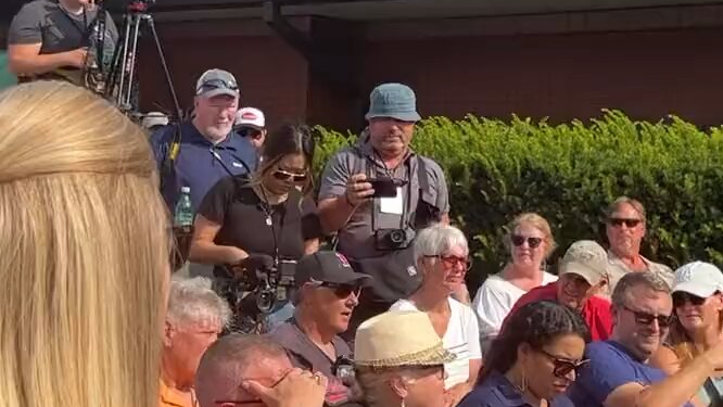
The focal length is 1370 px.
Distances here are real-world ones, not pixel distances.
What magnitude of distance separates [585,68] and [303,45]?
2.95m

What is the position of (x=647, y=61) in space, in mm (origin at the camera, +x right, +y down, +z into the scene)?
(2619, -1302, 12437)

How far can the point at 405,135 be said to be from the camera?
7.70 m

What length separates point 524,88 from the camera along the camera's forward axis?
13.3m

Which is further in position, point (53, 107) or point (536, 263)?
point (536, 263)

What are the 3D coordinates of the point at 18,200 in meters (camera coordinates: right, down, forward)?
(-0.36, 0.00, 1.44)

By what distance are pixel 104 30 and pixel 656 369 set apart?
3938mm

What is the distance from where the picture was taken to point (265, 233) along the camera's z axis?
6836mm

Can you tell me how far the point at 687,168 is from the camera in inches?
366

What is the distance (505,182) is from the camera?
9.89 metres

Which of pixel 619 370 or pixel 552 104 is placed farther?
pixel 552 104

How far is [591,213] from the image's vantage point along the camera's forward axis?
9521mm

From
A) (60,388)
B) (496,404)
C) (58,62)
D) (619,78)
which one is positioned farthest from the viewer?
(619,78)

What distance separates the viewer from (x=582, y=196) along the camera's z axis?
31.3ft

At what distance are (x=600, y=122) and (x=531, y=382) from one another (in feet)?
20.6

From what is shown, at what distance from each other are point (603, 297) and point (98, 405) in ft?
19.8

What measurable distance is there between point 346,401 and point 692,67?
26.7ft

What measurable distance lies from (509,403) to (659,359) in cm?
110

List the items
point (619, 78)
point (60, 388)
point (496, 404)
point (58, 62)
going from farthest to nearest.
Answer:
point (619, 78)
point (58, 62)
point (496, 404)
point (60, 388)

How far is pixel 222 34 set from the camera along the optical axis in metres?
15.2

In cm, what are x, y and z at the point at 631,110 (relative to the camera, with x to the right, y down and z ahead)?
(250, -87, 1260)

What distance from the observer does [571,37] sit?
12.9 meters

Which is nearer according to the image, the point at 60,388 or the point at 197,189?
the point at 60,388
